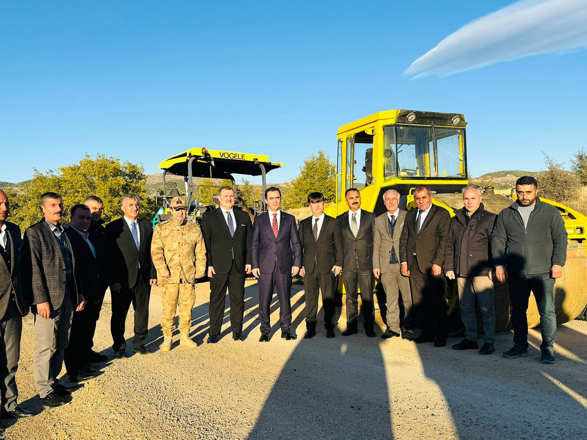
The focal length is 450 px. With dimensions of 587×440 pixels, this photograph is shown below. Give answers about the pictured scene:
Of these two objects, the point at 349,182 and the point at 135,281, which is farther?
the point at 349,182

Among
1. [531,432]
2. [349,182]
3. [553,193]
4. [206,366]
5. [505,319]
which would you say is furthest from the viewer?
[553,193]

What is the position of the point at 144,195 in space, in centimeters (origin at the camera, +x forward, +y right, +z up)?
(3305, -1094, 181)

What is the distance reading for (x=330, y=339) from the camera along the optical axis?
626 centimetres

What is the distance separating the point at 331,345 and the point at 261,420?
2322 mm

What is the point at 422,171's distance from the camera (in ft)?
25.5

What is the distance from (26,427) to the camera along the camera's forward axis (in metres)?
3.69

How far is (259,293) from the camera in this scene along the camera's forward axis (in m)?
6.32

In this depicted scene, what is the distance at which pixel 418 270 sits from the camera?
6087 mm

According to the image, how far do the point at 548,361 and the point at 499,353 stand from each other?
0.58 m

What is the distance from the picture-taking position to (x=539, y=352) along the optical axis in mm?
5395

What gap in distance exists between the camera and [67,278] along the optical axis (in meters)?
4.39

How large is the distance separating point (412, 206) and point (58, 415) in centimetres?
531

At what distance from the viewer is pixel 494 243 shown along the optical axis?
5.46 metres

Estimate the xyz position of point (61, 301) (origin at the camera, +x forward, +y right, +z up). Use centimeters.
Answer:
(418, -216, -76)

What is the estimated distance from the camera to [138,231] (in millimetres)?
5920

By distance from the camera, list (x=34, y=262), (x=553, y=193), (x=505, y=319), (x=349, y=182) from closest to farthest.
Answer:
(x=34, y=262) < (x=505, y=319) < (x=349, y=182) < (x=553, y=193)

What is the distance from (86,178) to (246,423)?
3140 cm

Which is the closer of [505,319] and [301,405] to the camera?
[301,405]

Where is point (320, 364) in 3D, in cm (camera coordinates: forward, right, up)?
(516, 30, -165)

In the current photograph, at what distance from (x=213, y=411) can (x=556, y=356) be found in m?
3.91

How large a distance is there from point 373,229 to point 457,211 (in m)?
1.15

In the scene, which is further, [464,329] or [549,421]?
[464,329]
